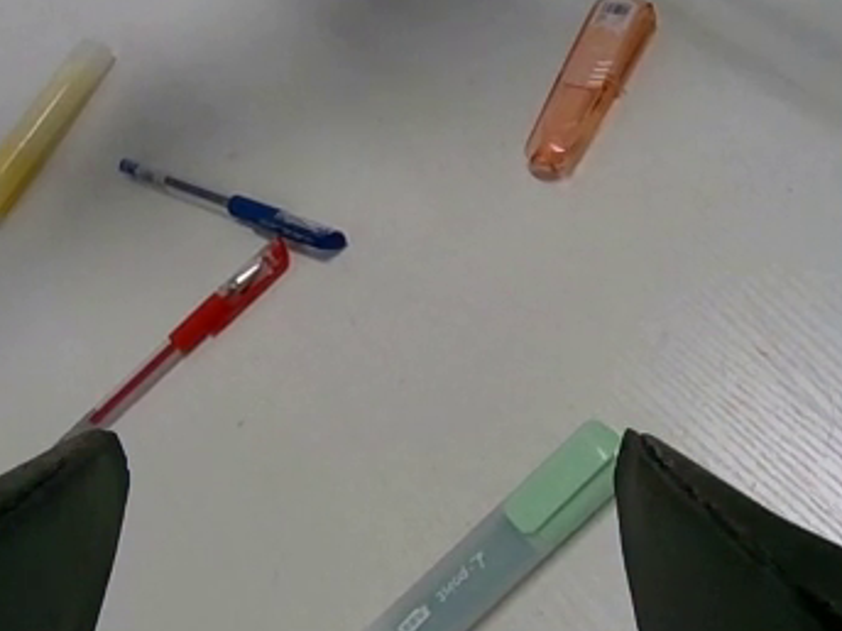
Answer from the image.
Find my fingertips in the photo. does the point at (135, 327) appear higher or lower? higher
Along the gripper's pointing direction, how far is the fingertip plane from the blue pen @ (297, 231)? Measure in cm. 22.1 centimeters
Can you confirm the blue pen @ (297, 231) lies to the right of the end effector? no
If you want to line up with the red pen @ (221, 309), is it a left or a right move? left
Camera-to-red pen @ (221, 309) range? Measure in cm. 42.0 centimeters
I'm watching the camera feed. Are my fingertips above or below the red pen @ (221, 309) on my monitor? below
